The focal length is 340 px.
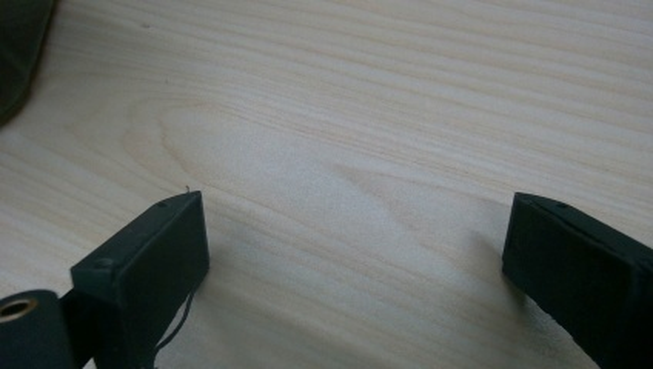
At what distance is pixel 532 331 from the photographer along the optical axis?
0.09 metres

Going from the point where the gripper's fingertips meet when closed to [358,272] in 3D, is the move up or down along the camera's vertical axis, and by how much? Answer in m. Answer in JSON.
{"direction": "down", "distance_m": 0.020}

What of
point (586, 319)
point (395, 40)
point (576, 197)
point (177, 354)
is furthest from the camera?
point (395, 40)

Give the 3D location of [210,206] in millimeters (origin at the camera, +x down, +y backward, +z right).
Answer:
(7, -110, -38)

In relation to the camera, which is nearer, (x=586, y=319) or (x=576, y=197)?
(x=586, y=319)

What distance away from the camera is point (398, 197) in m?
0.11

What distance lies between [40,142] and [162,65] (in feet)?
0.17

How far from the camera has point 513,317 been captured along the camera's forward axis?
0.307ft

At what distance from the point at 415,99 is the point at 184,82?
0.09m

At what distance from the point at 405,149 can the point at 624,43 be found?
0.377ft

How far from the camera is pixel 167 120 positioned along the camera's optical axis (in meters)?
0.13

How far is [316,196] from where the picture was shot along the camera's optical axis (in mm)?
111

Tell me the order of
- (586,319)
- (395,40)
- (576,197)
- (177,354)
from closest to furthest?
(586,319), (177,354), (576,197), (395,40)

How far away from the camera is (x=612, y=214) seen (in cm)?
10.8

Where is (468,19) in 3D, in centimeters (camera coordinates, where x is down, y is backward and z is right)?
(-7.6, -15.3, 6.6)

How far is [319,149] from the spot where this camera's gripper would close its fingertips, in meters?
0.02

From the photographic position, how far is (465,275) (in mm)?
99

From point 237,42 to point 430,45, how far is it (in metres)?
0.08

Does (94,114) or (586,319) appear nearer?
(586,319)

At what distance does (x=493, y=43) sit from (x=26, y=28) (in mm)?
201

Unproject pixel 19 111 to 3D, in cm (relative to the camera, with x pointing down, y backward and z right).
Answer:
(-2.8, -12.8, -11.8)

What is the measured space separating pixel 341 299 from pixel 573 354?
64 mm

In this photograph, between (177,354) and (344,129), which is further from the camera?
(344,129)

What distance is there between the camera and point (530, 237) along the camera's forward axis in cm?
7.7

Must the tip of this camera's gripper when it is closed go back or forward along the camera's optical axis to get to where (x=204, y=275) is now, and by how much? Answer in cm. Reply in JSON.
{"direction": "back", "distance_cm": 1.8}

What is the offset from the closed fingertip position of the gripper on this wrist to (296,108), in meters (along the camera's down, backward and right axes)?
(-0.036, -0.016, -0.020)

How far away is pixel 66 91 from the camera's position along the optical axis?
133mm
